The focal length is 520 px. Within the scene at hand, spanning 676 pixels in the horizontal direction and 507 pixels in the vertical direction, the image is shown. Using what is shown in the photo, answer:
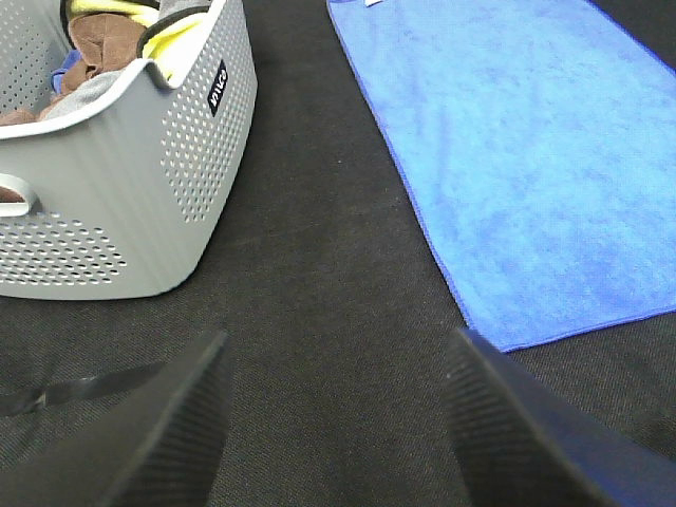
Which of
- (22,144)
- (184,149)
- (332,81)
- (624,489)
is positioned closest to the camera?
(624,489)

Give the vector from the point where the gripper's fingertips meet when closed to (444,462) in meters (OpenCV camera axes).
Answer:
(0.067, 0.111, 0.204)

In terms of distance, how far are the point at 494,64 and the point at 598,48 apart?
0.374 feet

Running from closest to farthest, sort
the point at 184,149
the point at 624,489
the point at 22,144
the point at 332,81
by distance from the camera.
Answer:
the point at 624,489, the point at 22,144, the point at 184,149, the point at 332,81

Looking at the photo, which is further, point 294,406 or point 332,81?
point 332,81

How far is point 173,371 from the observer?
0.314ft

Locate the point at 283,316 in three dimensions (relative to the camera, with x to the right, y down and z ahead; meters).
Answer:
(-0.041, 0.067, 0.404)

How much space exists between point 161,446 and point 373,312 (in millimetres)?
322

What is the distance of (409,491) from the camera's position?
316 millimetres

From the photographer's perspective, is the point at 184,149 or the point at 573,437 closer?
the point at 573,437

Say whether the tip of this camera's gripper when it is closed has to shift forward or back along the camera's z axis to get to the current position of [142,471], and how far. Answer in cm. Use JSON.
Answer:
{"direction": "back", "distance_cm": 4.8}

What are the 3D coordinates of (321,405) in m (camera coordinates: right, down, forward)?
(-0.010, 0.119, 0.356)

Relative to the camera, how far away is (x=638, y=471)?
66 millimetres

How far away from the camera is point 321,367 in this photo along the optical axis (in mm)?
374

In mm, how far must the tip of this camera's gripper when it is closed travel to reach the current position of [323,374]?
259

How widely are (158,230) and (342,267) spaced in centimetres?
14.6

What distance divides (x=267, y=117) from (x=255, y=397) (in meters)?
0.313

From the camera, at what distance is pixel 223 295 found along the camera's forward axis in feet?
1.390

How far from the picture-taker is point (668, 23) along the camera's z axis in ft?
1.958

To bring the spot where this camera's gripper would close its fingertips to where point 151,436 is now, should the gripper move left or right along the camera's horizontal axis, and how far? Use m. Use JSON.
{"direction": "left", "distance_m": 0.027}

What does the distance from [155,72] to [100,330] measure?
20.9cm

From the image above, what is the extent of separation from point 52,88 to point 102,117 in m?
0.325

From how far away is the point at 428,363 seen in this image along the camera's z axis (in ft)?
1.204

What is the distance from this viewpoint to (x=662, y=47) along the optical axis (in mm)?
569

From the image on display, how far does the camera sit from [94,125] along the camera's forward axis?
29.7cm

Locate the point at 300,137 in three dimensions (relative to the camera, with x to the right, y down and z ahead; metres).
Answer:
(-0.037, -0.096, 0.540)

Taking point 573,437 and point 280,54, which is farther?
point 280,54
